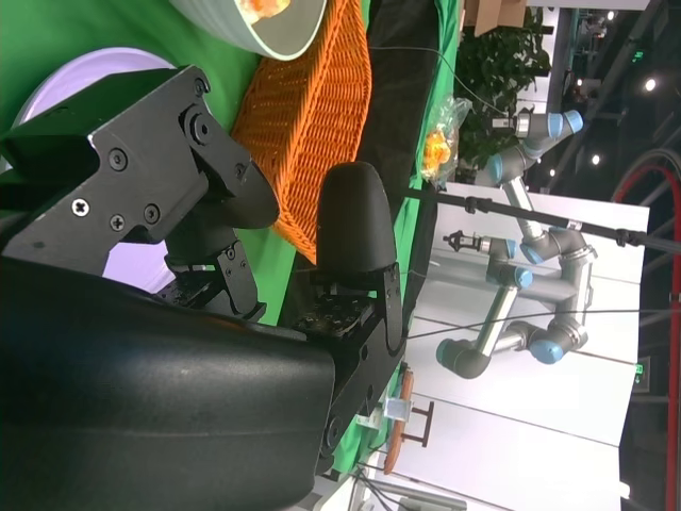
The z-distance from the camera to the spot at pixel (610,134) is 4.461 m.
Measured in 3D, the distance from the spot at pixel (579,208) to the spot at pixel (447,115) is 1.313 m.
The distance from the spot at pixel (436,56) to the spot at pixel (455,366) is 1.055 m.
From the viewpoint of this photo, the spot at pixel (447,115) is 1.139 m away.
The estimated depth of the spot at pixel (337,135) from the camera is 0.559 m.
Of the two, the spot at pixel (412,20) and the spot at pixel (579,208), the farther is the spot at pixel (579,208).
